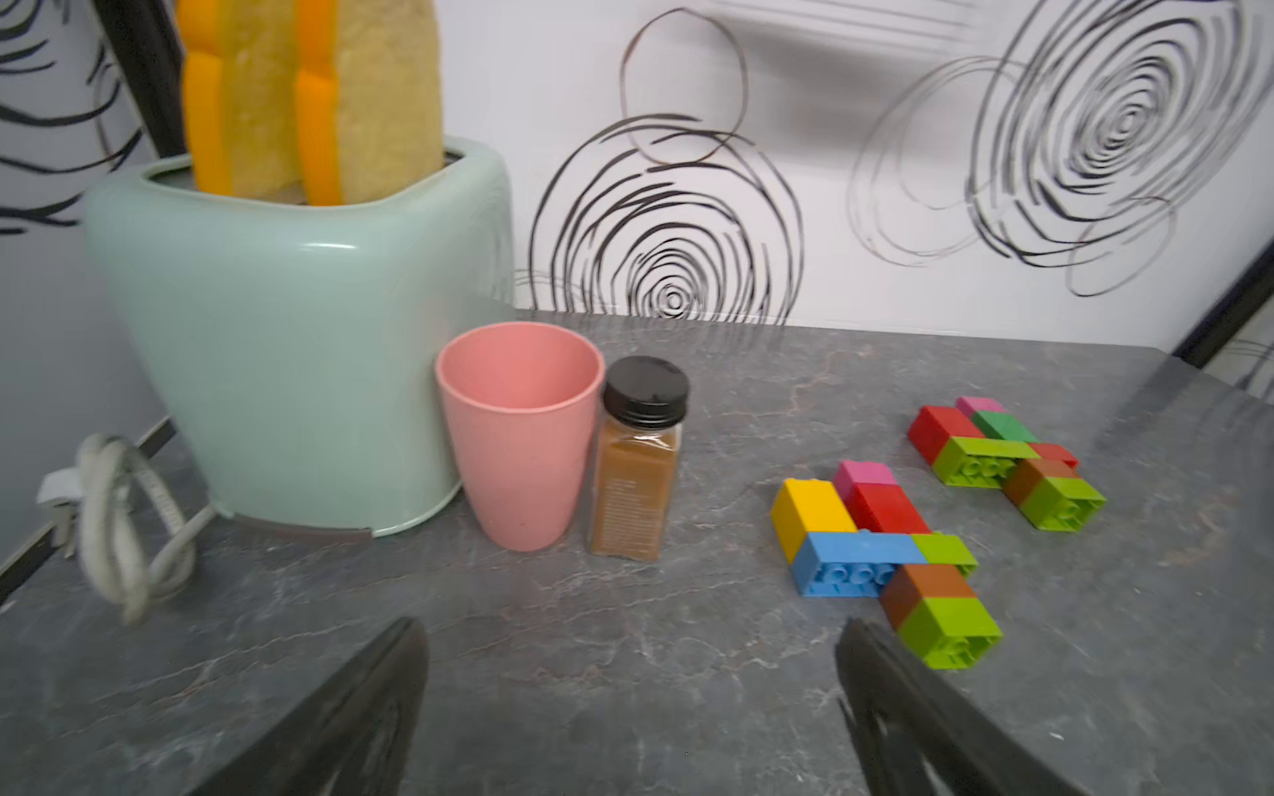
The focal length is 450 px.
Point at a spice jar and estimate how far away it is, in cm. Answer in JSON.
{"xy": [637, 454], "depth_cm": 21.5}
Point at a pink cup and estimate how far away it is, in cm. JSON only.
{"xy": [517, 428], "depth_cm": 19.2}
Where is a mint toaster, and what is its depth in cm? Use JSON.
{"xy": [296, 330], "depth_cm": 17.3}
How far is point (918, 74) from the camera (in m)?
0.437
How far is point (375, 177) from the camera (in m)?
0.198
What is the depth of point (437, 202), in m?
0.212
